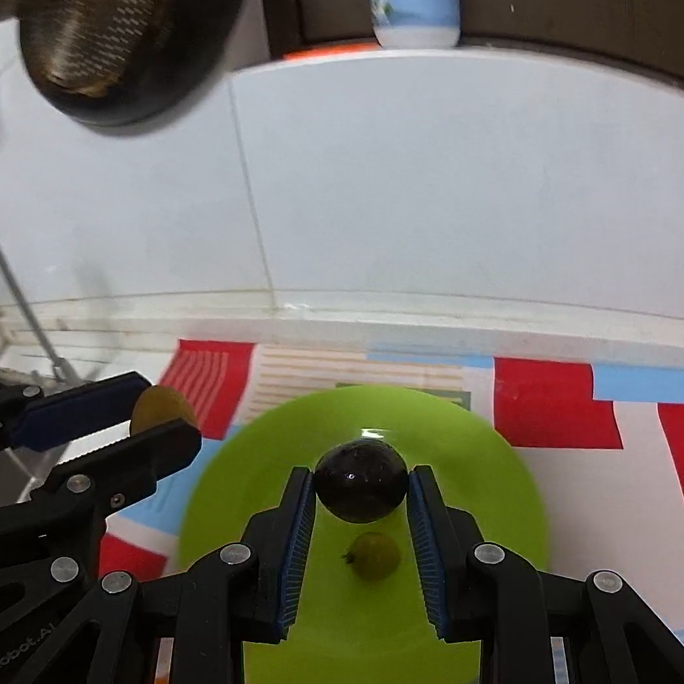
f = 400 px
far object the dark purple fruit at 360,481 vs the green plate at 363,650 ... the green plate
breadth of the dark purple fruit at 360,481 ... 27 millimetres
